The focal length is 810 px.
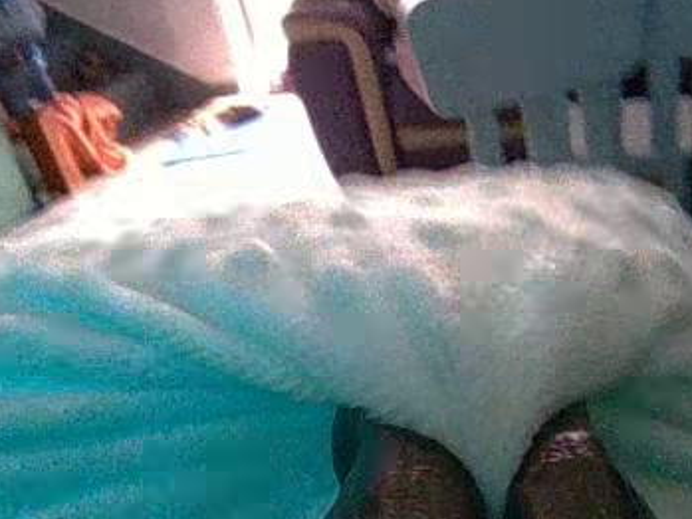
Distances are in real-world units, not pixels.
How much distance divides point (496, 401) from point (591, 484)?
0.014m

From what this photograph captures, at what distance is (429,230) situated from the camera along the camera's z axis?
0.352ft

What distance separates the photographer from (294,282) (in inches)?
4.00

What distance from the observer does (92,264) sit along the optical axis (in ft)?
0.404

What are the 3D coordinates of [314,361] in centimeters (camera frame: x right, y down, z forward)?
(-0.4, 1.2, 9.3)

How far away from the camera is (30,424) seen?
108 mm

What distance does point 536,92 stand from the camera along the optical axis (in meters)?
1.237

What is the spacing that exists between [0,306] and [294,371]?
52mm

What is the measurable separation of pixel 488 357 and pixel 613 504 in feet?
0.067

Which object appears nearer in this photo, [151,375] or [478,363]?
[478,363]

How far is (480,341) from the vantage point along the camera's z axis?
84 millimetres

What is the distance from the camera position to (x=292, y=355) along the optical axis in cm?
9.5

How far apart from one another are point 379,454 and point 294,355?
0.023 metres

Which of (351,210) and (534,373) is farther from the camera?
(351,210)

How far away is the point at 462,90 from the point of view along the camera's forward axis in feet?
3.999

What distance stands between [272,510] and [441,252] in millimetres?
39

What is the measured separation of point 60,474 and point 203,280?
1.22 inches

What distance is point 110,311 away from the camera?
112mm

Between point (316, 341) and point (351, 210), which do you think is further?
point (351, 210)

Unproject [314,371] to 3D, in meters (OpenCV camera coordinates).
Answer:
(-0.004, 0.013, 0.093)

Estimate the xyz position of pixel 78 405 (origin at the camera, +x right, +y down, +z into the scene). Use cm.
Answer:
(-3.5, 1.9, 10.8)
